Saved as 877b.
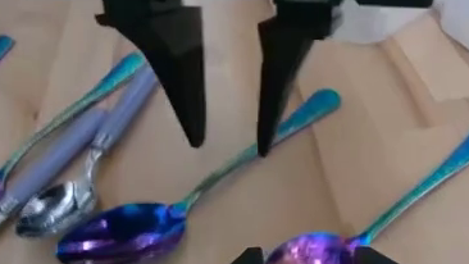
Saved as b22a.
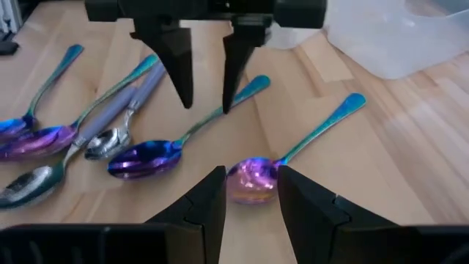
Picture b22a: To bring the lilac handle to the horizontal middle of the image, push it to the right.
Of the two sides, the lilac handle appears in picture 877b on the left.
